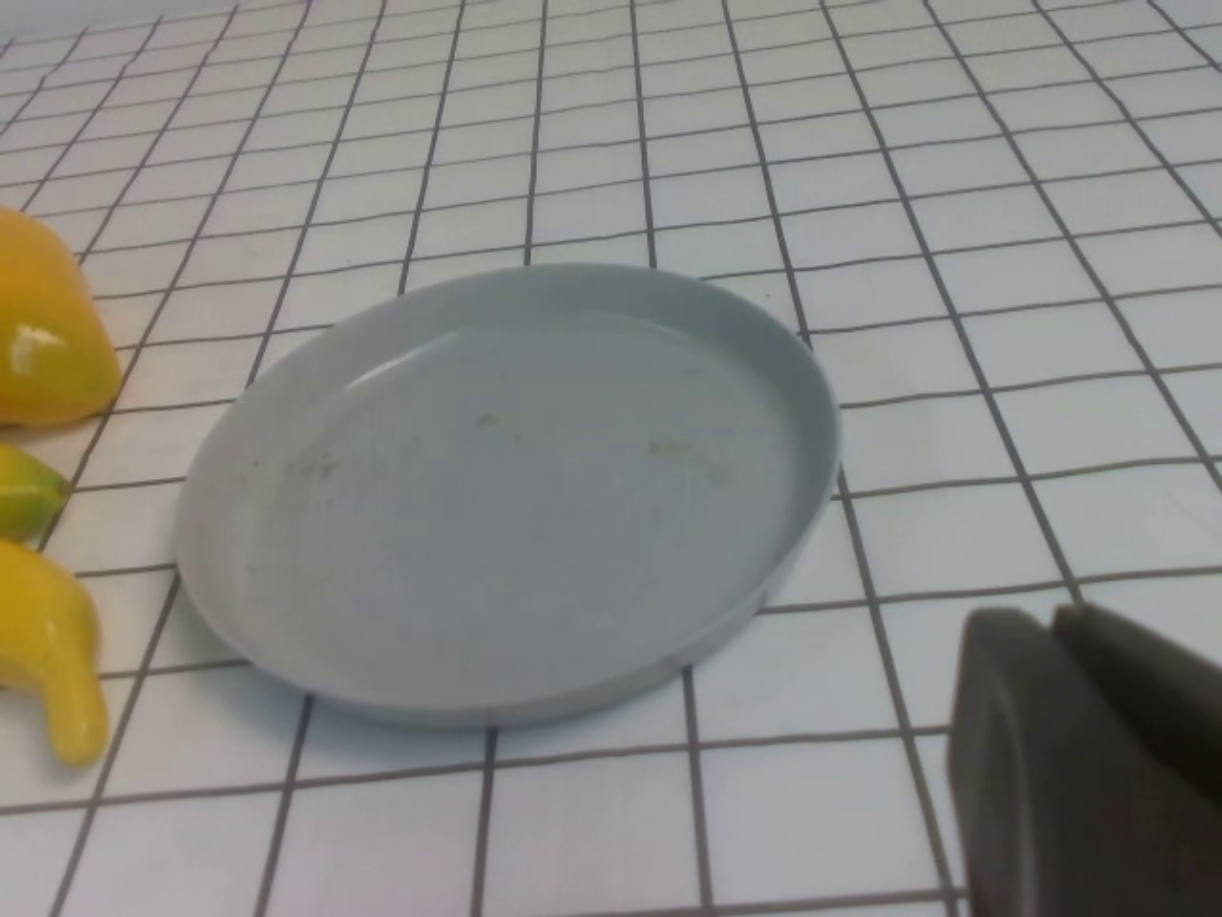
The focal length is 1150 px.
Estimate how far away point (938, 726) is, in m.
0.287
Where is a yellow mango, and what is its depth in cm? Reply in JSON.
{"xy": [62, 373], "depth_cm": 41.8}
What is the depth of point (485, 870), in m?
0.274
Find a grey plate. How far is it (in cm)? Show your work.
Location: (520, 488)
Endpoints: (185, 579), (837, 416)
Apparent span = √((837 - 185)² + (579 - 416)²) = 672 px
Actual span ≈ 19.7 cm
Distance from the camera = focal length · actual span / apparent span = 1150 · 19.7 / 672 = 33.7 cm
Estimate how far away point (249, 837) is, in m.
0.290
